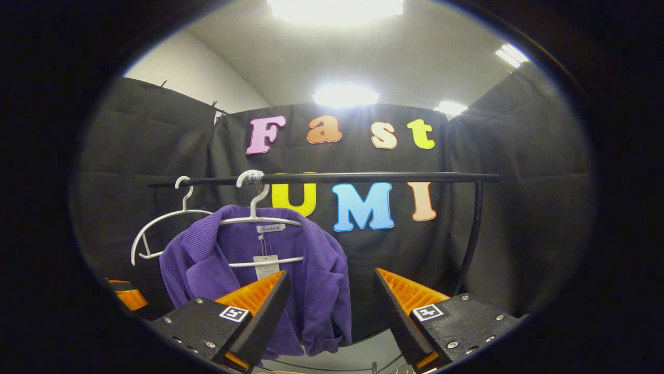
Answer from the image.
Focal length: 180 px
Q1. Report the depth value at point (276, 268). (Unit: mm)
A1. Roughly 303 mm

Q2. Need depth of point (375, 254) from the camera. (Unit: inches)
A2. Roughly 37 in

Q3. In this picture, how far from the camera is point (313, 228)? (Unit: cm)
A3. Roughly 33 cm

